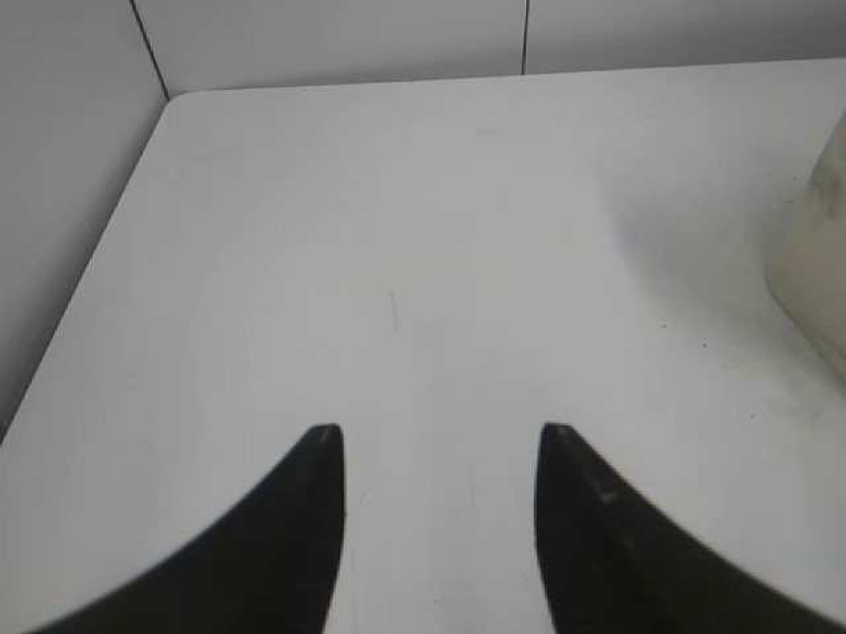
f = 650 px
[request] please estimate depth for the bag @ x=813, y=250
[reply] about 0.387 metres
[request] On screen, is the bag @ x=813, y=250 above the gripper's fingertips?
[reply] yes
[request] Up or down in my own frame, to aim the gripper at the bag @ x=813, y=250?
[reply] down
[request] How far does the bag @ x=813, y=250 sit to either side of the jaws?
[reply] right by 0.226 metres
